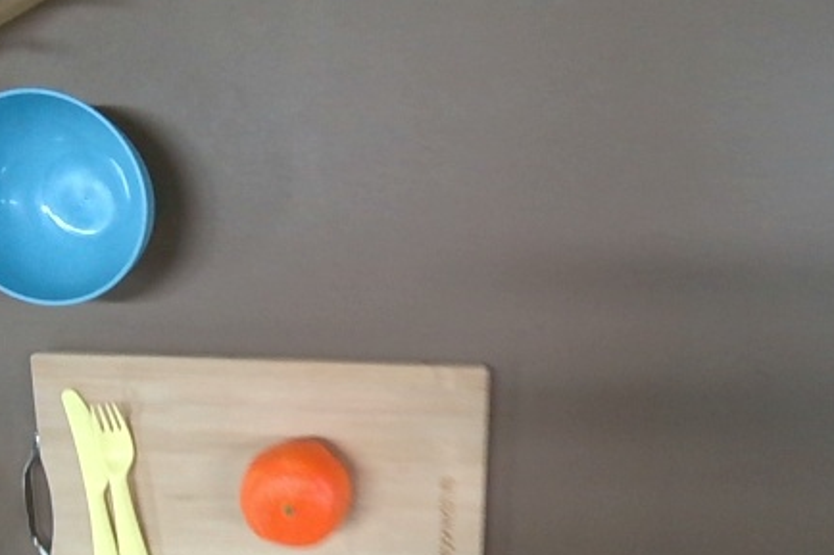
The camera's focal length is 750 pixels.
> If held right in front of the wrist camera, which would block less of the view, the blue bowl at (43,183) or the orange at (298,484)?
The orange.
> For a product photo, which of the orange at (298,484) or the blue bowl at (43,183) would fit in the smaller light tent?
The orange.
> Looking at this photo's reflection in a mirror, which side of the picture is the blue bowl at (43,183) on, left or right?
Right.
